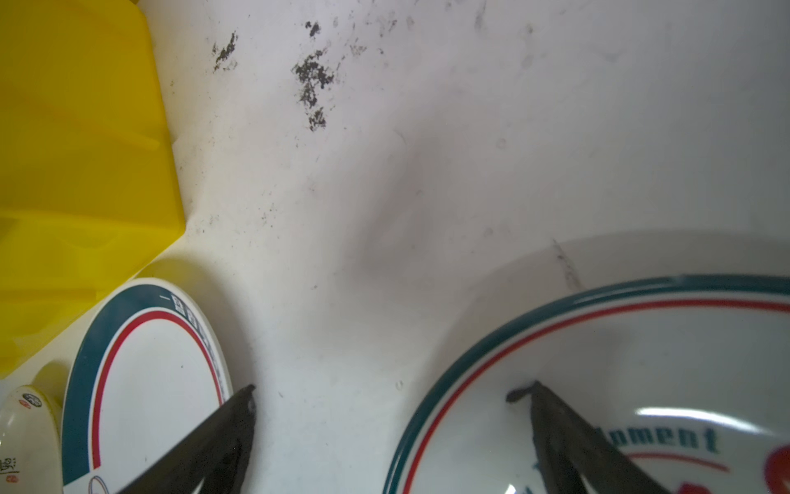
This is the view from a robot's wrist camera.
(1) Suppose the right side of the image were blacked out. Would the part of the teal-and-red-rimmed plate at 149,381 be hidden?
Solution: no
(2) If you stood in front of the camera looking at it, would the yellow bin at 91,213 be on your right?
Solution: yes
